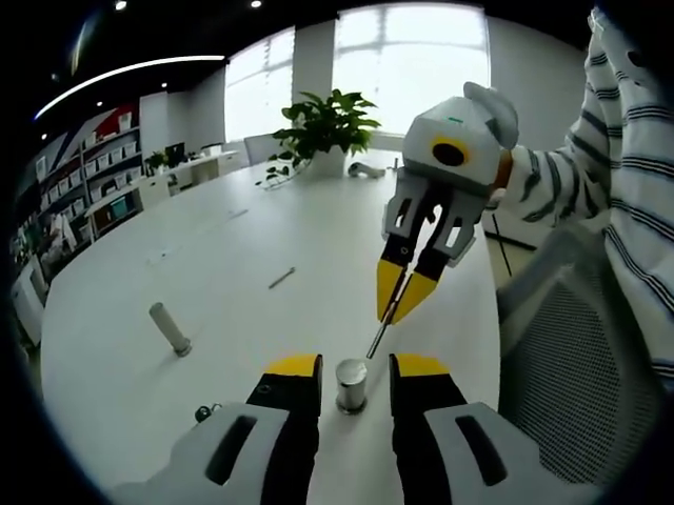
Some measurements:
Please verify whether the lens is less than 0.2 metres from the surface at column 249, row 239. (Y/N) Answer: N
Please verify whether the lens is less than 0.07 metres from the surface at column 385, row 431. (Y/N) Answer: N
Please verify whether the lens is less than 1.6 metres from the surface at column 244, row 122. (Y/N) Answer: N
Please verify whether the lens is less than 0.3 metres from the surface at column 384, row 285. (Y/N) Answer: Y
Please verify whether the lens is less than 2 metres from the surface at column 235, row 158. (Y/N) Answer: N
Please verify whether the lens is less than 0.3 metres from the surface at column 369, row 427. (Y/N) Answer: Y
